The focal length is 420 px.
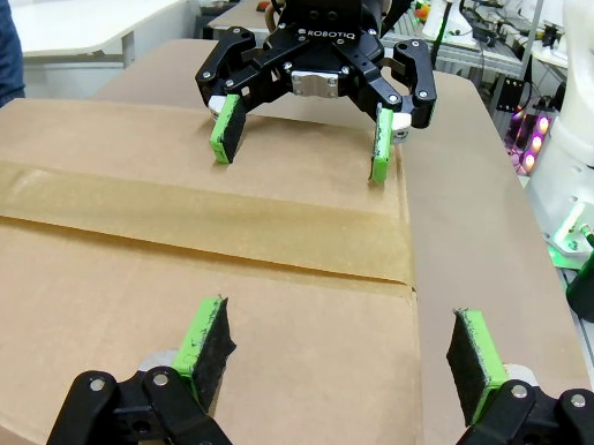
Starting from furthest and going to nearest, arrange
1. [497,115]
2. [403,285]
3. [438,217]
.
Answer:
[497,115] > [438,217] > [403,285]

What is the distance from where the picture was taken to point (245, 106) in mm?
265

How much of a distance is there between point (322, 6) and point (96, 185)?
0.180 metres

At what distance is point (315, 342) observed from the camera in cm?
16.6

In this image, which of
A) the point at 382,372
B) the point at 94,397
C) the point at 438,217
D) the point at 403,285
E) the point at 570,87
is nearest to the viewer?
the point at 94,397

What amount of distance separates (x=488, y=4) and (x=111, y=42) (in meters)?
2.147

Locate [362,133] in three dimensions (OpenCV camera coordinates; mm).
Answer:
(45, -62, 281)

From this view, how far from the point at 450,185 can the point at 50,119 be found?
1.280 feet

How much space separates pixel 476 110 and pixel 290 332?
1.822 ft

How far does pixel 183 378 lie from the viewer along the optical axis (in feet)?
0.335

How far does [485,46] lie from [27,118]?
166.5 cm

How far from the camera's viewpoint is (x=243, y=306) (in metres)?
0.177

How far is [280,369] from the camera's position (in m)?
0.156

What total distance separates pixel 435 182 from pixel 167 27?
2.557m

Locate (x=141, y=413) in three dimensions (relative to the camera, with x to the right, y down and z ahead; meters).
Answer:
(-0.039, 0.047, 0.091)

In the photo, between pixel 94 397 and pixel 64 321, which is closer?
pixel 94 397

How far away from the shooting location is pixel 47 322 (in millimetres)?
158

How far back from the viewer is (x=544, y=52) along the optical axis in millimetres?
1384

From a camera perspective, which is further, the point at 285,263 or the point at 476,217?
the point at 476,217

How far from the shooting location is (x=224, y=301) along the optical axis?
0.136m

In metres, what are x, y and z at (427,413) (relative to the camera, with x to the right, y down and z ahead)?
(0.081, 0.121, 0.237)

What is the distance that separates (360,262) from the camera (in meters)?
0.195

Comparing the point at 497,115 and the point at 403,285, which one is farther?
the point at 497,115
